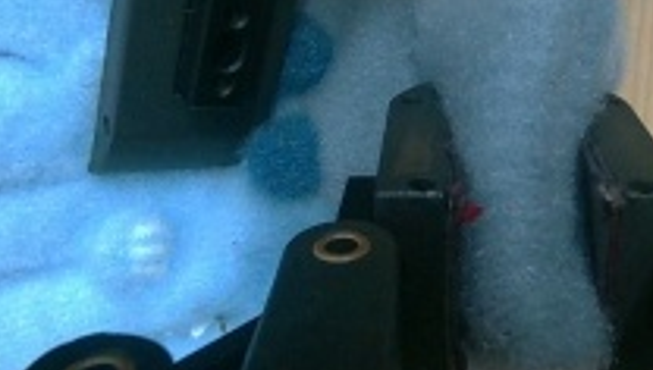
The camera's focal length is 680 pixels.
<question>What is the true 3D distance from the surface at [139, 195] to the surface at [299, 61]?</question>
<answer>34 mm.</answer>
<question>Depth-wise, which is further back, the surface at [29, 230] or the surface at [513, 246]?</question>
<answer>The surface at [29, 230].</answer>
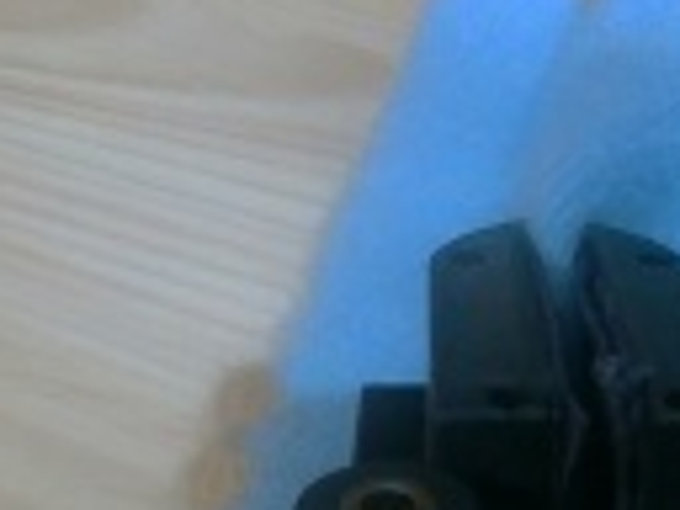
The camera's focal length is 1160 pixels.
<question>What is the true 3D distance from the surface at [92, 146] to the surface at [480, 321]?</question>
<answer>113 mm.</answer>
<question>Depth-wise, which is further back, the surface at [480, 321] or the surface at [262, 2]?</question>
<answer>The surface at [262, 2].</answer>
